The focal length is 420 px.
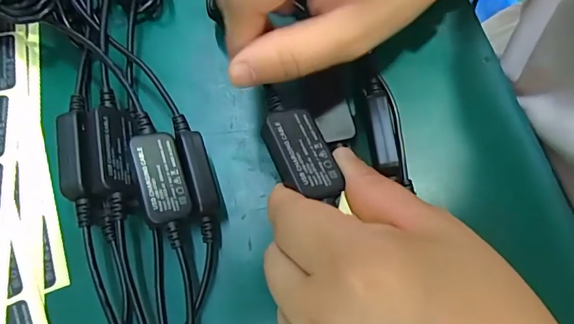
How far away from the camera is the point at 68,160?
188mm

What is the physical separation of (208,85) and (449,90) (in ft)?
0.449

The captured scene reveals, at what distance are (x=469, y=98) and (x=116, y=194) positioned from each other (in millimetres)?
193

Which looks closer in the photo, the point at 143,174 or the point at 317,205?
the point at 317,205

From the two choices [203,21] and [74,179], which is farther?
[203,21]

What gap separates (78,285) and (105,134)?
7.5cm

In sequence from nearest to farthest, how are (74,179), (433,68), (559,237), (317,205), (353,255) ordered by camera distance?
(353,255) < (317,205) < (74,179) < (559,237) < (433,68)

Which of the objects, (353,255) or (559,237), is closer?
(353,255)

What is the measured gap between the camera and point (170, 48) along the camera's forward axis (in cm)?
25.2

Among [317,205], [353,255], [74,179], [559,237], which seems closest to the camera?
[353,255]

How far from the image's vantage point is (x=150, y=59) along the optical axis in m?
0.249

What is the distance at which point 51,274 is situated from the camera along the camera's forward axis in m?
0.204

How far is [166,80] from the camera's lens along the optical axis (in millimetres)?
244

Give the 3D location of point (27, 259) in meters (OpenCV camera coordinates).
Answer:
(-0.128, 0.048, 0.205)

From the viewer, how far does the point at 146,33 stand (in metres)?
0.254

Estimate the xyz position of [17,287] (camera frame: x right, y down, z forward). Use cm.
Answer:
(-12.9, 6.0, 20.0)

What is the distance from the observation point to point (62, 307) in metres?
0.200

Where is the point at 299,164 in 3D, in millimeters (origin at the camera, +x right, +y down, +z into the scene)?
(5, 1, 165)

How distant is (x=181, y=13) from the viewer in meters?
0.260

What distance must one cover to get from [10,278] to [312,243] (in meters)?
0.163

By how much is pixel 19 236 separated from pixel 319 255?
16.7cm

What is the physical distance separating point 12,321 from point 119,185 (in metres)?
0.083

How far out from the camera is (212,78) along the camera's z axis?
0.796 ft
